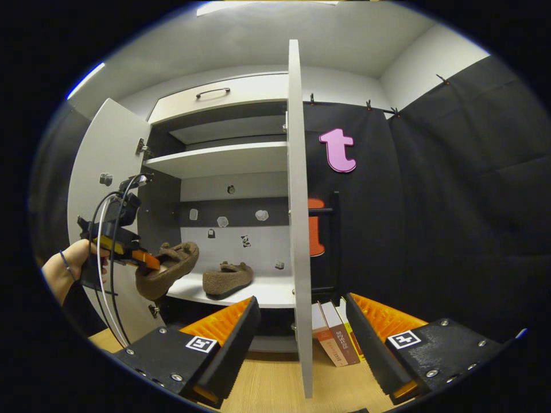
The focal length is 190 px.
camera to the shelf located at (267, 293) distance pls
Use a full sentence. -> In this image, the depth of the shelf located at (267, 293) is roughly 0.458 metres.
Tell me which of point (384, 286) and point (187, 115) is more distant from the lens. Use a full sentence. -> From the camera's viewpoint, the farther of point (384, 286) and point (187, 115) is point (384, 286).
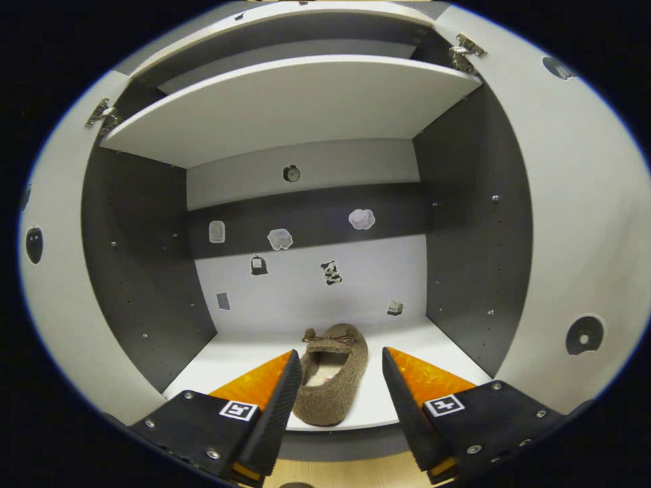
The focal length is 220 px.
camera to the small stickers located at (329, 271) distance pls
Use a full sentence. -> In this image, the depth of the small stickers located at (329, 271) is roughly 0.427 metres.
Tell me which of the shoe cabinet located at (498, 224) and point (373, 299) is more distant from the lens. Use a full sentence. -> From the camera's viewpoint, the farther of the shoe cabinet located at (498, 224) and point (373, 299) is point (373, 299).
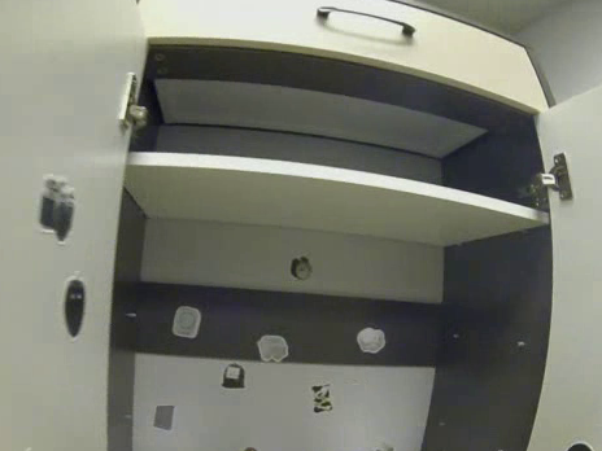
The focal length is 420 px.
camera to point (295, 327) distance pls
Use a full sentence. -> In this image, the depth of point (295, 327) is roughly 0.621 metres.
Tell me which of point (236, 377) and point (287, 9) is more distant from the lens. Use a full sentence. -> From the camera's viewpoint, the farther of point (236, 377) and point (287, 9) is point (236, 377).
